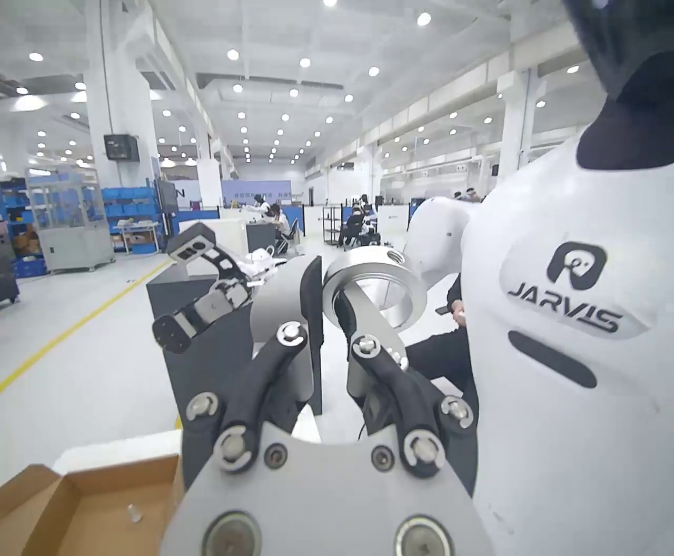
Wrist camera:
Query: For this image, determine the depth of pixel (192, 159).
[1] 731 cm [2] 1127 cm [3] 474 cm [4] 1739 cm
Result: [1]
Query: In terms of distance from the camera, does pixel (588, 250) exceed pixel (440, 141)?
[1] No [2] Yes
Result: [1]
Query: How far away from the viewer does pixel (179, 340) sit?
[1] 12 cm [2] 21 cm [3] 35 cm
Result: [3]
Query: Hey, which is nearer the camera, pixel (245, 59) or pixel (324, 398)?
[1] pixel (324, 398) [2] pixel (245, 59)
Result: [1]
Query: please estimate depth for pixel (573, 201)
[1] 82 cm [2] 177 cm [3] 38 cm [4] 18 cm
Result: [4]
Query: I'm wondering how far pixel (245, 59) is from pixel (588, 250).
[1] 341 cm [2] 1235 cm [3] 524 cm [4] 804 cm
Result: [4]
